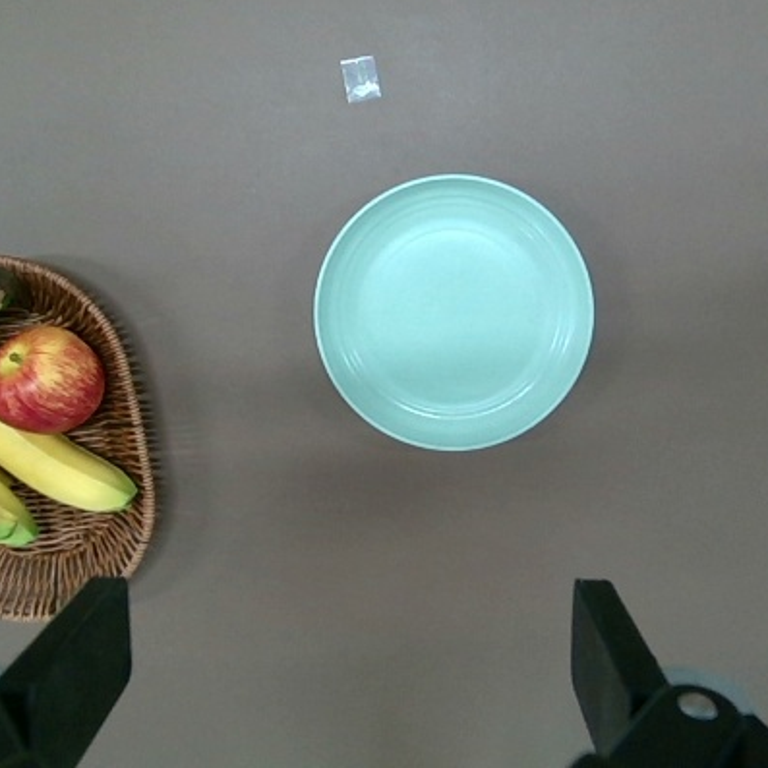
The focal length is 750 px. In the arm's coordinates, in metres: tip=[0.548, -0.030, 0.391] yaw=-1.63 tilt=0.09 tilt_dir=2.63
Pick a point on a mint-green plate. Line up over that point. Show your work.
Mint-green plate: at (453, 308)
Spot straight below the gripper: (407, 307)
Error right in the image ~ 0.034 m
Error up in the image ~ -0.001 m
Image right, in the arm's axes = (cos(yaw), sin(yaw)) = (cos(-1.63), sin(-1.63)) = (-0.059, -0.998)
Image up, in the arm's axes = (-sin(yaw), cos(yaw)) = (0.998, -0.059)
Move = error right * image right + error up * image up = 0.034 * (-0.059, -0.998) + (-0.001) * (0.998, -0.059) = (-0.003, -0.034) m
Goal = tip + move = (0.548, -0.030) + (-0.003, -0.034) = (0.545, -0.064) m
Distance to move = sqrt((-0.003)**2 + (-0.034)**2) = 0.034 m
Lined up before moving (within 0.02 m)? 0.034 >= 0.02, so no
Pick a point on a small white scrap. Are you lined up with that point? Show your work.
Small white scrap: at (362, 86)
Spot straight below the gripper: (407, 307)
Error right in the image ~ -0.028 m
Error up in the image ~ 0.160 m
Image right, in the arm's axes = (cos(yaw), sin(yaw)) = (cos(-1.63), sin(-1.63)) = (-0.059, -0.998)
Image up, in the arm's axes = (-sin(yaw), cos(yaw)) = (0.998, -0.059)
Move = error right * image right + error up * image up = -0.028 * (-0.059, -0.998) + 0.160 * (0.998, -0.059) = (0.161, 0.019) m
Goal = tip + move = (0.548, -0.030) + (0.161, 0.019) = (0.709, -0.011) m
Distance to move = sqrt(0.161**2 + 0.019**2) = 0.162 m
Lined up (within 0.02 m)? 0.162 >= 0.02, so no
